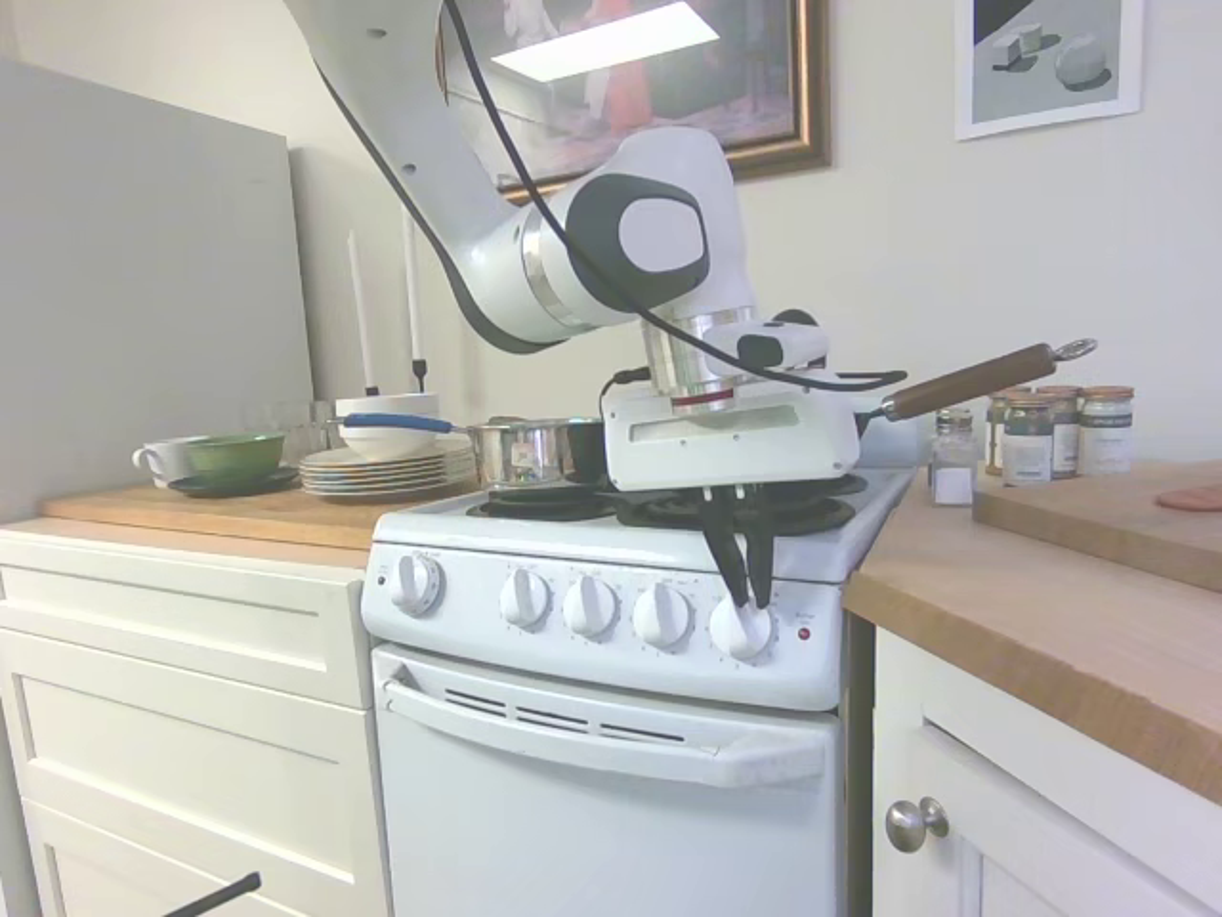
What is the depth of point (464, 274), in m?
0.527
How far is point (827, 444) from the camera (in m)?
0.503
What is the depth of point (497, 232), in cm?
51.1
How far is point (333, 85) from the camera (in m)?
0.459
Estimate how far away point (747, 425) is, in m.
0.539
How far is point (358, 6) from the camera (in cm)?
39.1
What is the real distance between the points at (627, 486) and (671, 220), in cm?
22.5
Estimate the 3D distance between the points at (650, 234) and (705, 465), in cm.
18.3
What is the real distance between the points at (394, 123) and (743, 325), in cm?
26.1
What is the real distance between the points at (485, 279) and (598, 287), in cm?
10.2
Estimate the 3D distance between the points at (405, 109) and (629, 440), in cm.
27.9
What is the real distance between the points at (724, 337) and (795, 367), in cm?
5.2
